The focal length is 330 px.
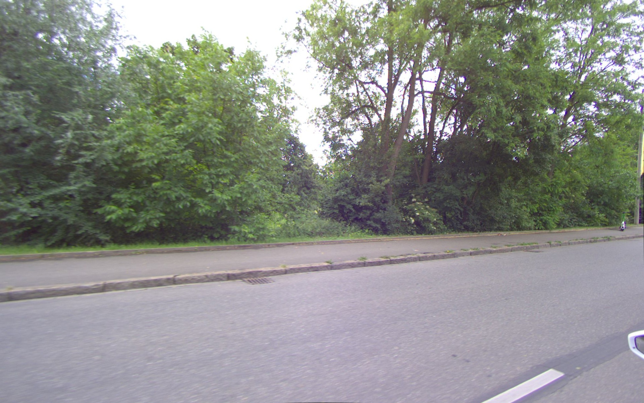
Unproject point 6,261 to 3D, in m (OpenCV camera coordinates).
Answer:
(-6.18, 1.07, 6.43)

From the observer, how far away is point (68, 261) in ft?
21.6

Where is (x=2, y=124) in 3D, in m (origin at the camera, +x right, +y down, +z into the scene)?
(-7.98, -1.89, 8.18)

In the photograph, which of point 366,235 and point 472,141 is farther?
point 472,141

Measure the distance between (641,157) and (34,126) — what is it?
39203 millimetres

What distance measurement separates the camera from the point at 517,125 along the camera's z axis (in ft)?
47.4

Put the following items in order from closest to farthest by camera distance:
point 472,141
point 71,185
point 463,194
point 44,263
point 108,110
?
point 44,263
point 71,185
point 108,110
point 472,141
point 463,194

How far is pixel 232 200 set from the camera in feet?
32.5

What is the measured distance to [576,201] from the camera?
75.7 feet

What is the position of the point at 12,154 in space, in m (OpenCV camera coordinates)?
(-9.38, -1.43, 9.92)

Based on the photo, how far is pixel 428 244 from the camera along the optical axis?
10.7 m

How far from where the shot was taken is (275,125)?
10.8 metres

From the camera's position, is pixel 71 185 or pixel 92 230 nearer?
pixel 71 185

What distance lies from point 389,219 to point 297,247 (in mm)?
5354

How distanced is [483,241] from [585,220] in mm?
17396

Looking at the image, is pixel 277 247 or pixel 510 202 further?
pixel 510 202

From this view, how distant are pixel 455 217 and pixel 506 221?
3.05 metres

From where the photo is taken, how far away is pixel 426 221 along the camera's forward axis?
46.4ft

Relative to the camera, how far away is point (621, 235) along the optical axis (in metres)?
17.0

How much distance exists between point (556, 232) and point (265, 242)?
14649mm

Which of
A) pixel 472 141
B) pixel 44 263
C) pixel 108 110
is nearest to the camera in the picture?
pixel 44 263

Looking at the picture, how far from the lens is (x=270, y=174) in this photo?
19.5 m

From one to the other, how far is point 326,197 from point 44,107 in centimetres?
953
